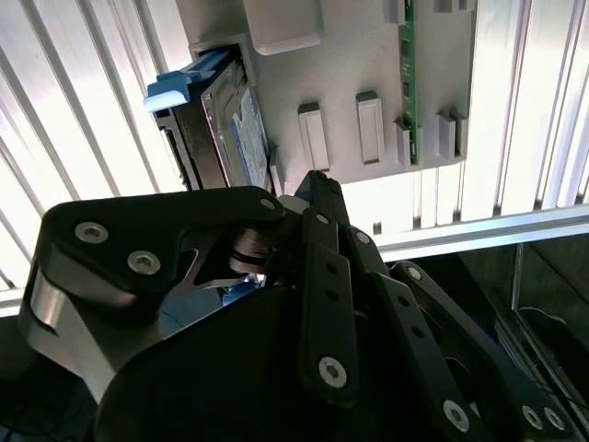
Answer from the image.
(1) Could you estimate how far point (x=63, y=233) is from the camera?
Solution: 0.074 meters
(2) If I'm looking through this camera, how far away is point (x=201, y=384)?
Solution: 0.062 meters
(3) Report the point-to-point distance between point (x=270, y=232) and point (x=63, y=233).
Solution: 0.054 meters
